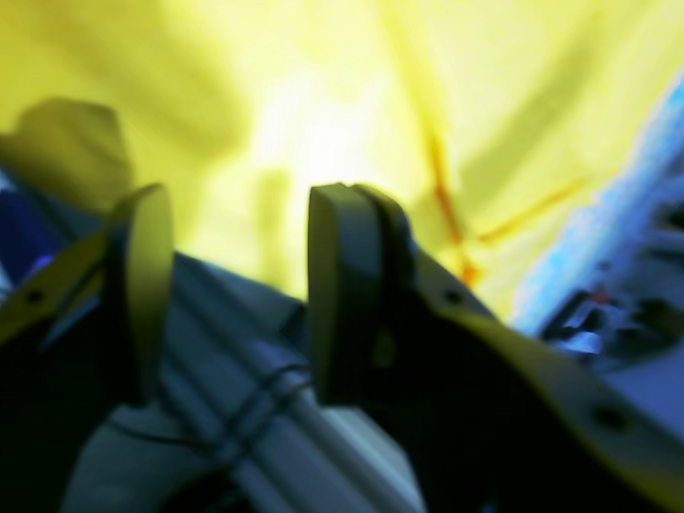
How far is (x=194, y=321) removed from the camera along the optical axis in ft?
0.900

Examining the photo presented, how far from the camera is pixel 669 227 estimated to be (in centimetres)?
85.4

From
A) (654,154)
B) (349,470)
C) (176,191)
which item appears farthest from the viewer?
(654,154)

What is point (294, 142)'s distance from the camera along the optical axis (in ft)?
0.649

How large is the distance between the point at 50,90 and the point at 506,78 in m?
0.231

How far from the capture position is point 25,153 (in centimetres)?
13.2

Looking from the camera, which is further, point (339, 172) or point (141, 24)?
point (339, 172)

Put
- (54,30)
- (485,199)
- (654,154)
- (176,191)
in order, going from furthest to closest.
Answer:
1. (654,154)
2. (485,199)
3. (176,191)
4. (54,30)

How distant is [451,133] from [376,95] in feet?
0.227

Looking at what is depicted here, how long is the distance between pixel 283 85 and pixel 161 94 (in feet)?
0.150

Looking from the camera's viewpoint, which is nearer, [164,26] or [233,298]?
[164,26]

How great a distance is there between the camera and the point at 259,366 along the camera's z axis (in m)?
0.260

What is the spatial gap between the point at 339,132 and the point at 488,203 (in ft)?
0.562

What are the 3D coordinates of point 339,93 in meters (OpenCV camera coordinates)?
(-0.002, -0.062, 0.202)

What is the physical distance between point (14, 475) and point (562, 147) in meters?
0.400

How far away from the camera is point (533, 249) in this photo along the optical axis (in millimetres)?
472

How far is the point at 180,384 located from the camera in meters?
0.266

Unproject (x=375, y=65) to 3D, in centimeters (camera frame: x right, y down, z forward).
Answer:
(1.2, -7.4, 20.8)

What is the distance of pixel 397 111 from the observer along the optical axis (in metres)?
0.233

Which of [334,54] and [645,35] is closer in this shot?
[334,54]

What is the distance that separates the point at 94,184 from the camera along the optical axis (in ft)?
0.493

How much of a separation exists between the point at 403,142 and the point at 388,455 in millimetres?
142

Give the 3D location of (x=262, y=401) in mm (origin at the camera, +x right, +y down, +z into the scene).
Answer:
(-39, 71, 254)
